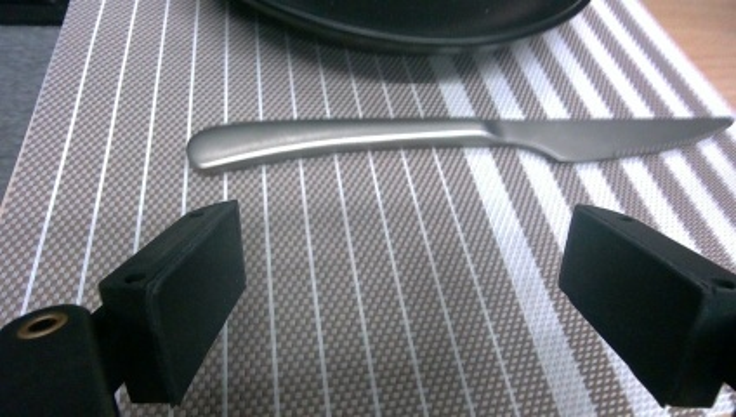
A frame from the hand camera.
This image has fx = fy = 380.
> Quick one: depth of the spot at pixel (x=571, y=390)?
Roughly 0.108 m.
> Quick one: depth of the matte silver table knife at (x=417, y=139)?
Roughly 0.145 m.
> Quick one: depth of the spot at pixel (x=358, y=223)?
Roughly 0.126 m.
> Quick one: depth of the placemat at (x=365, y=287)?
Roughly 0.115 m.
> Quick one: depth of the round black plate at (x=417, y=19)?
Roughly 0.172 m.
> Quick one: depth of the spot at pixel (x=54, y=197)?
Roughly 0.116 m.
